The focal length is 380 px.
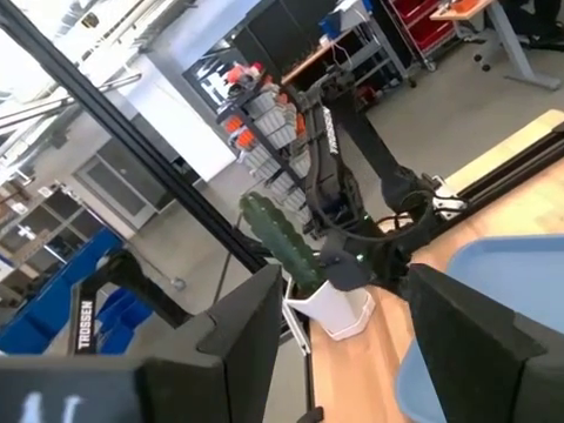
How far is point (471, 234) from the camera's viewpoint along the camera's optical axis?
73.2 centimetres

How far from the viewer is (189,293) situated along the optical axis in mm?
4330

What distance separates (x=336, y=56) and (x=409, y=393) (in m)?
3.856

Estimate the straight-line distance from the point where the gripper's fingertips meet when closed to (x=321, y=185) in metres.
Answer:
0.464

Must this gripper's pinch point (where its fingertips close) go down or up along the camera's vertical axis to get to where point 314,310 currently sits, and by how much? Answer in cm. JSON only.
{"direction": "down", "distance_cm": 17.2}

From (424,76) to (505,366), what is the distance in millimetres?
4639

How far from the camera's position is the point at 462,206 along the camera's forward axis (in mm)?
781

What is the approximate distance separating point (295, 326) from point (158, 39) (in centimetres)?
442.4

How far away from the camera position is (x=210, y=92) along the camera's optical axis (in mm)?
4575

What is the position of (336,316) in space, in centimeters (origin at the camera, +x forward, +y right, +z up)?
(73.4, 10.8, -20.5)

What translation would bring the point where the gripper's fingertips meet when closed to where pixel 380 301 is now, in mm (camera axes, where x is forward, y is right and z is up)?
(677, 189, -170)

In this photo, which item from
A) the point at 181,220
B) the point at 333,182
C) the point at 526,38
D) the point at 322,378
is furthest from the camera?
the point at 181,220

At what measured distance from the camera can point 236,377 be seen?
2.49 inches

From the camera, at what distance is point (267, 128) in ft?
9.168

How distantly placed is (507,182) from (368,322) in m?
0.404

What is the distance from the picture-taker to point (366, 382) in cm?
65.6

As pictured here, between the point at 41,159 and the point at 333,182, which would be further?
the point at 41,159

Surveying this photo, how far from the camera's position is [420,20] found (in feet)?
12.246

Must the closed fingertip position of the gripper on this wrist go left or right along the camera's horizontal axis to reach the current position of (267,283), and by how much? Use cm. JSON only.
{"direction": "left", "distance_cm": 2.1}

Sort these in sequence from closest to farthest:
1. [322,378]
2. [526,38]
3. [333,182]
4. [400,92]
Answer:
[333,182], [322,378], [526,38], [400,92]

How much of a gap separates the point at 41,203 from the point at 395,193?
3.928 metres

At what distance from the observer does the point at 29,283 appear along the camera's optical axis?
353.7 centimetres

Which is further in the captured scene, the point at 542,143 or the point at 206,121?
the point at 206,121

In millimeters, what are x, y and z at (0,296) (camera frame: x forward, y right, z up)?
(3335, -2365, -718)

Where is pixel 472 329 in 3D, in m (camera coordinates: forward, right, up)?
(0.068, 0.036, -0.022)

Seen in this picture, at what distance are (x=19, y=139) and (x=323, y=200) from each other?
16.120 ft

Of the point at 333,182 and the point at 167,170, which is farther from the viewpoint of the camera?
the point at 167,170
